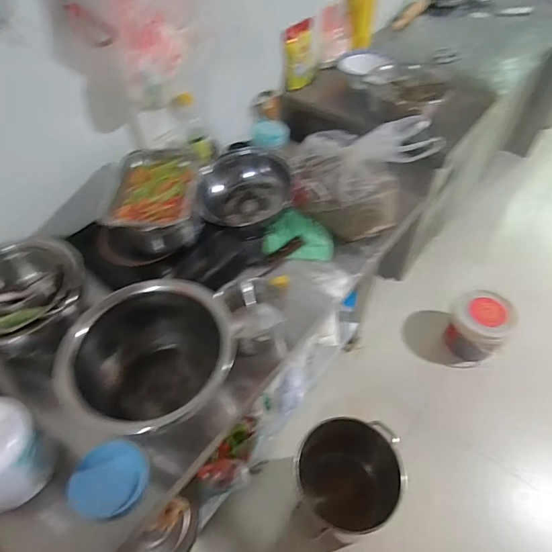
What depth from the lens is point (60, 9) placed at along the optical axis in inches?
30.72

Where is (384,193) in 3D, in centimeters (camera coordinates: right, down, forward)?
(27.3, -20.7, 103.8)

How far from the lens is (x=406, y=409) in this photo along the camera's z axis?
1.68 metres

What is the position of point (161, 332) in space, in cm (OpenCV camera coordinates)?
(-22.7, 11.3, 81.7)

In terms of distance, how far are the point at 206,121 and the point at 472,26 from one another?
143.5 centimetres

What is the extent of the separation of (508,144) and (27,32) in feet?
7.95

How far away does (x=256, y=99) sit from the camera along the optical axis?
132.4cm

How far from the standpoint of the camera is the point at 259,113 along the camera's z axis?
4.353 ft

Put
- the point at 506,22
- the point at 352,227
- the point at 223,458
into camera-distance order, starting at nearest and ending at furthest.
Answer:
the point at 352,227 → the point at 223,458 → the point at 506,22

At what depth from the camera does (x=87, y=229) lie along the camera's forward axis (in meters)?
1.02

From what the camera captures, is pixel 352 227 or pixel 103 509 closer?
pixel 103 509

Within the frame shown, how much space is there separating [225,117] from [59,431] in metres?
0.95

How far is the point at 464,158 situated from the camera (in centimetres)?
145.5

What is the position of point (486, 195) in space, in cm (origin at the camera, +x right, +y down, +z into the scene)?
(97.2, -37.1, 190.0)

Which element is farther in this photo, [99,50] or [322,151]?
[322,151]

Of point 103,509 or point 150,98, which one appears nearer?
point 103,509

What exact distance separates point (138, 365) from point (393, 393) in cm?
123.3

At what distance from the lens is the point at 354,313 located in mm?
1585

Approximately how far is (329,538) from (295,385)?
48.4 cm

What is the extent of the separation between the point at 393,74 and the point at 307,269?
26.00 inches

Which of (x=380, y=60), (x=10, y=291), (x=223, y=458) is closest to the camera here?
(x=10, y=291)

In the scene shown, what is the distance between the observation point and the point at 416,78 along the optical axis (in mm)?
1234

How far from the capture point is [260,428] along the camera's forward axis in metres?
1.25
